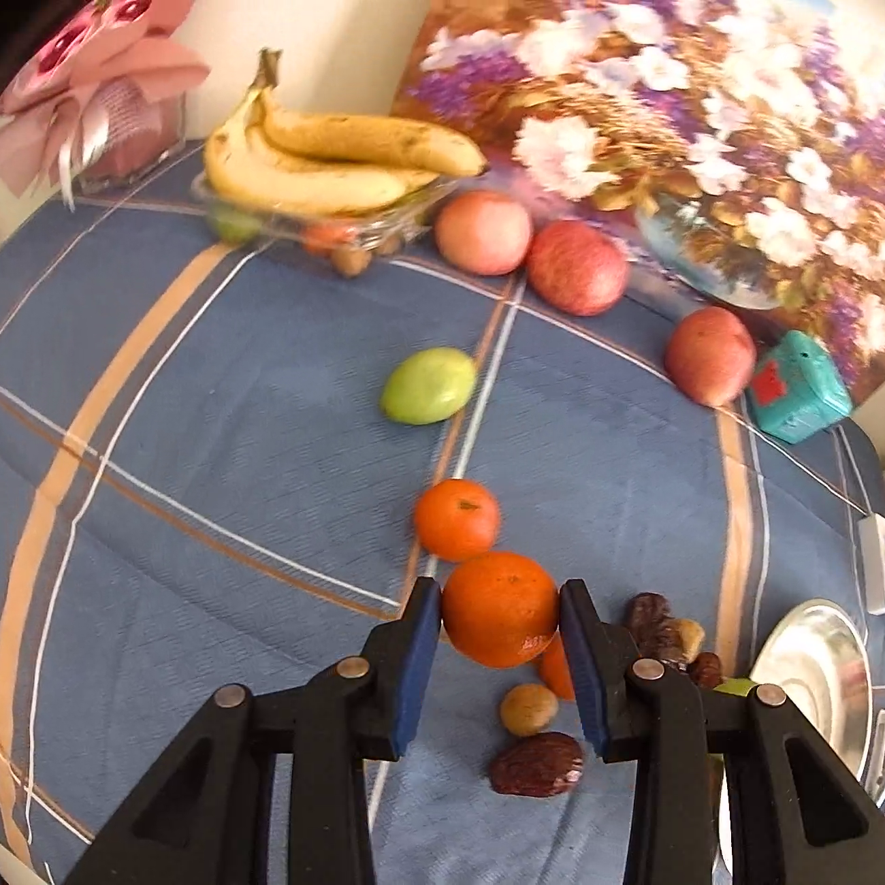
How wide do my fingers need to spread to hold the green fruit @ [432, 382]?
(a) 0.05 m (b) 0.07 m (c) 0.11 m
(a)

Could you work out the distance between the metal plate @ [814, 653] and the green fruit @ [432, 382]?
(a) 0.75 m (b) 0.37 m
(b)

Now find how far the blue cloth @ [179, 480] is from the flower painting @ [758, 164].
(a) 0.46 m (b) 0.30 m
(a)

